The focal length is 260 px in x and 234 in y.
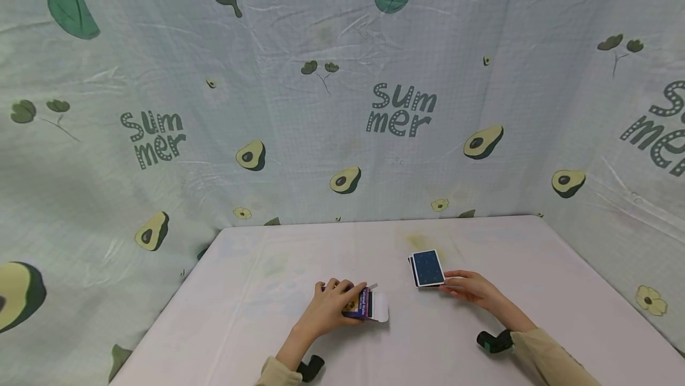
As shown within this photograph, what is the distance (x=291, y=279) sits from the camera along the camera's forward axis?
635mm

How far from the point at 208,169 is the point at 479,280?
0.718 m

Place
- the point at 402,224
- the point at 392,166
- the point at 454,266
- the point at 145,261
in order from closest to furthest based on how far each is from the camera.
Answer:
the point at 145,261 → the point at 454,266 → the point at 392,166 → the point at 402,224

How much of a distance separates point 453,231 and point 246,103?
669 mm

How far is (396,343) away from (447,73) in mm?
614

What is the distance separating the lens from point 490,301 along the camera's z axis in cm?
46.3

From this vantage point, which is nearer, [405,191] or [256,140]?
[256,140]

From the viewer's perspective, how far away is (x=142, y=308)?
20.70 inches

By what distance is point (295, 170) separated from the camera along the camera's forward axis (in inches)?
27.89

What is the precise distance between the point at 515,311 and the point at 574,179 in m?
0.409

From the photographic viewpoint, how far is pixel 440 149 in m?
0.659

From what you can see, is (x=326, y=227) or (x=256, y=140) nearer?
(x=256, y=140)

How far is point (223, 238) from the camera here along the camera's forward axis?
0.781m

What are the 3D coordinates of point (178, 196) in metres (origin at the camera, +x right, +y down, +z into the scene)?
(-0.413, 0.007, 0.636)

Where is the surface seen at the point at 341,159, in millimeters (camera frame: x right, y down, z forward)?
(-9, -100, 686)

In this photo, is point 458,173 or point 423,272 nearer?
point 423,272

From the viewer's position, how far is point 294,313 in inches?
21.99

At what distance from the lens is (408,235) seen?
0.745 metres

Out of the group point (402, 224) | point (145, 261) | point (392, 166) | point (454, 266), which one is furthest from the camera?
point (402, 224)

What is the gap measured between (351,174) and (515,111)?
425 millimetres

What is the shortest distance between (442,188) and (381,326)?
0.432 meters

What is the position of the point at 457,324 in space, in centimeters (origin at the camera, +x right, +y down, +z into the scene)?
(21.6, 28.0, 49.4)

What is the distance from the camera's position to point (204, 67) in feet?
1.844
